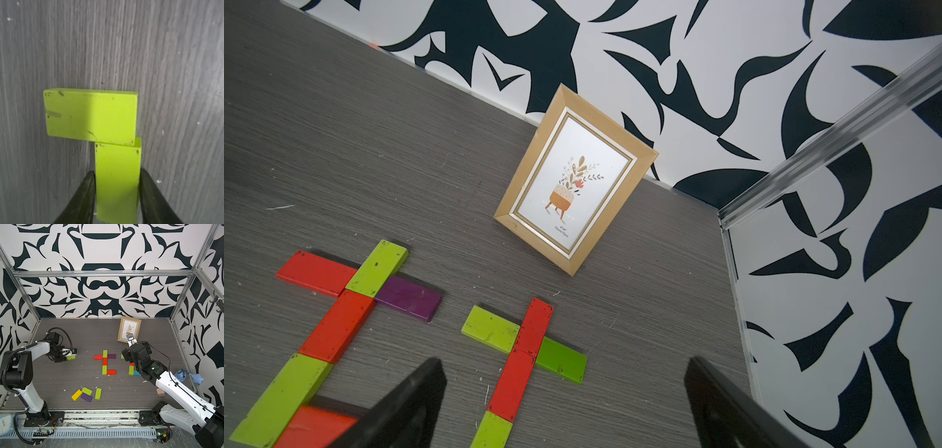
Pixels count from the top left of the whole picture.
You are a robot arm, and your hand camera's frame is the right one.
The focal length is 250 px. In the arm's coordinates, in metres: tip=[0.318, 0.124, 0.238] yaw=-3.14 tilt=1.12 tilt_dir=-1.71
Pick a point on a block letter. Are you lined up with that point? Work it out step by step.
Block letter: at (527, 349)
Going straight down, the gripper lands at: (510, 403)
Offset right in the image: about 0.012 m
Offset up in the image: about 0.048 m
Image right, in the arm's axes = (cos(yaw), sin(yaw)) = (cos(-3.14), sin(-3.14)) = (-1.000, -0.002)
Image up, in the arm's axes = (-sin(yaw), cos(yaw)) = (0.002, -1.000)
Move = offset right * image right + offset up * image up = 0.012 * (-1.000, -0.002) + 0.048 * (0.002, -1.000) = (-0.012, -0.048) m
Target = tip + move = (0.318, 0.124) + (-0.012, -0.048) = (0.306, 0.076) m
Distance to move = sqrt((-0.012)^2 + (-0.048)^2) = 0.049 m
Lined up (within 0.02 m)? 0.049 >= 0.02, so no
